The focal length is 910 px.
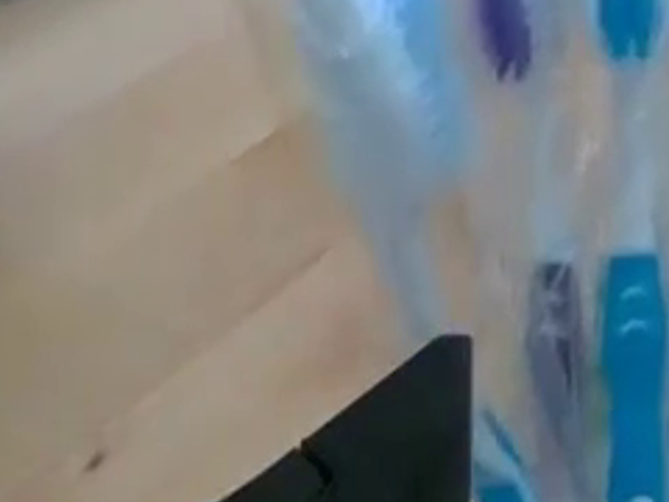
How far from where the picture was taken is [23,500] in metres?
0.251

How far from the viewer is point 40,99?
0.317m

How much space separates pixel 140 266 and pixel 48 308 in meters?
0.027

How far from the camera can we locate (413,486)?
0.073 meters

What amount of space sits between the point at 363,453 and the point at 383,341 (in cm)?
18.7

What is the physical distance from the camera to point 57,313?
277 millimetres

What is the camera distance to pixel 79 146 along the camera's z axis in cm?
30.6

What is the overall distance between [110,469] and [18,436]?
2.7 cm

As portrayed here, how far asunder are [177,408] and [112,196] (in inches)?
2.92

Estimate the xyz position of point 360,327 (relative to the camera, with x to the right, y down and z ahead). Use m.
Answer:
(0.009, 0.022, 0.265)

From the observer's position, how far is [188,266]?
0.280m

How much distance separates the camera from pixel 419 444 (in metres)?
0.077

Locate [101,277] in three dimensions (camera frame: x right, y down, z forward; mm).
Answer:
(-66, 7, 281)

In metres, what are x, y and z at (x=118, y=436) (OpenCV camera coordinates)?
(-0.055, 0.049, 0.257)

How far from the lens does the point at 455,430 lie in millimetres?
88

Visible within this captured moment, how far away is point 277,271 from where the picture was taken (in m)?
0.277
